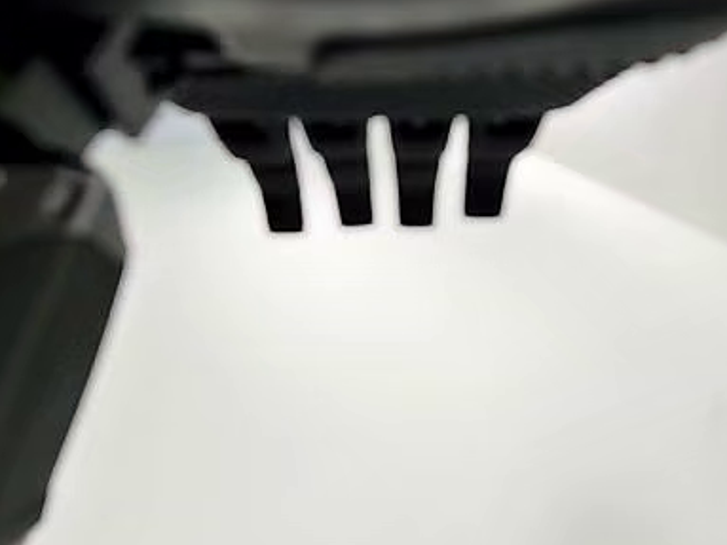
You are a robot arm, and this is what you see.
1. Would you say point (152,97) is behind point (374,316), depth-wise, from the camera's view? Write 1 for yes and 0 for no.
0
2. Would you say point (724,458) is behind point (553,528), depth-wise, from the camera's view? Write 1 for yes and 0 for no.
1
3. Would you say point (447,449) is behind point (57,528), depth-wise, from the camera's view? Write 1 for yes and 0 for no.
1
